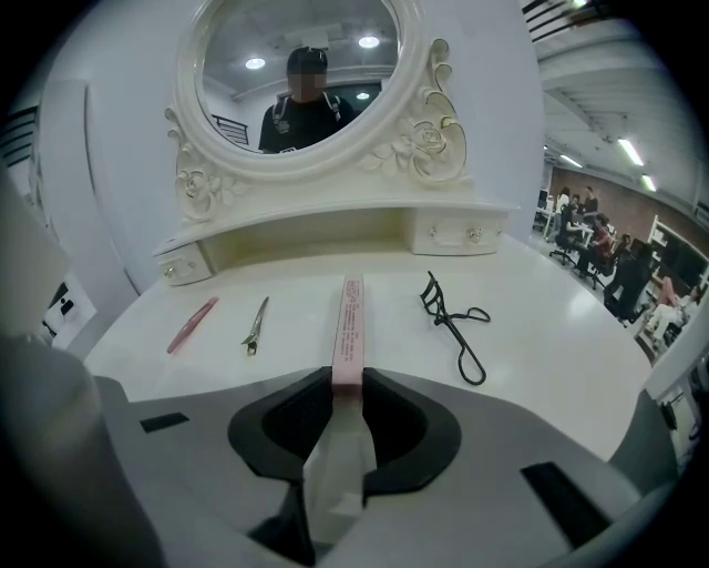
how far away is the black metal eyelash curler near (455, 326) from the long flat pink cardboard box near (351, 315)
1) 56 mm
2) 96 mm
2
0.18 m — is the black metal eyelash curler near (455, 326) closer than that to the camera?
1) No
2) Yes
2
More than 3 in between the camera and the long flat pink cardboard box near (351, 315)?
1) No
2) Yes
2
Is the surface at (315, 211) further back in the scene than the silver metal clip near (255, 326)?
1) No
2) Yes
2
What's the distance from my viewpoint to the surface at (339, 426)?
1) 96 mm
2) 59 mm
1
